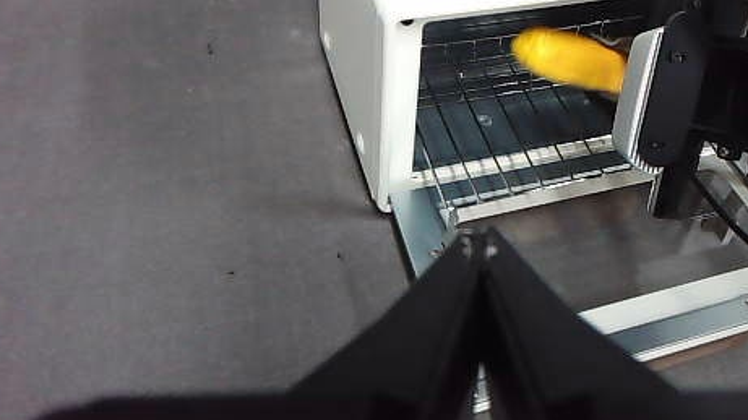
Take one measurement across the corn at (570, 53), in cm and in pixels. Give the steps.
True size ≈ 3.3 cm
Endpoints: (561, 83), (577, 32)
Size in the image = sqrt((577 - 561)^2 + (83 - 32)^2) = 53 px
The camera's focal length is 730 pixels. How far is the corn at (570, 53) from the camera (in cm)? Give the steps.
Depth = focal length * true size / size in the image = 730 * 3.3 / 53 = 45.5 cm
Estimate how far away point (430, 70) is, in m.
0.611
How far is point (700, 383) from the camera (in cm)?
47.9
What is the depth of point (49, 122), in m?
0.577
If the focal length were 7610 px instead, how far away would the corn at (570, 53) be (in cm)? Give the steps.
Depth = focal length * true size / size in the image = 7610 * 3.3 / 53 = 473.8 cm
